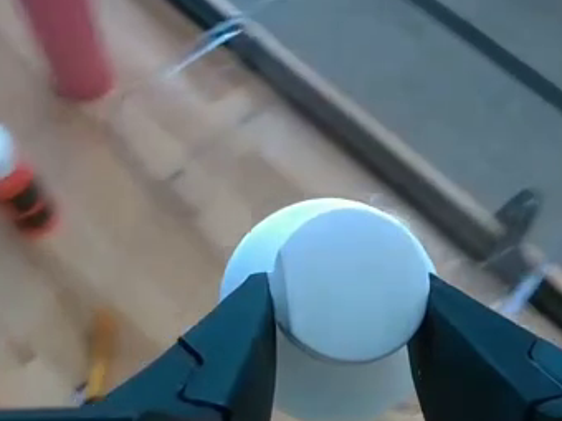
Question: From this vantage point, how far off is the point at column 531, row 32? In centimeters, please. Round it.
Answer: Somewhere near 173cm.

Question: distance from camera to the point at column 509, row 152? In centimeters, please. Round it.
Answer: Its depth is about 151cm.

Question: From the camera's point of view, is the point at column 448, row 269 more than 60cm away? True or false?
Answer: False.

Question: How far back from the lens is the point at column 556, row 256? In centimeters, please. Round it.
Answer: Roughly 138cm from the viewpoint.

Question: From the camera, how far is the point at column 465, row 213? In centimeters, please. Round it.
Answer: Approximately 42cm.

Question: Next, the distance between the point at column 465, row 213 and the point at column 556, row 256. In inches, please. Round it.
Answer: That's roughly 44in.

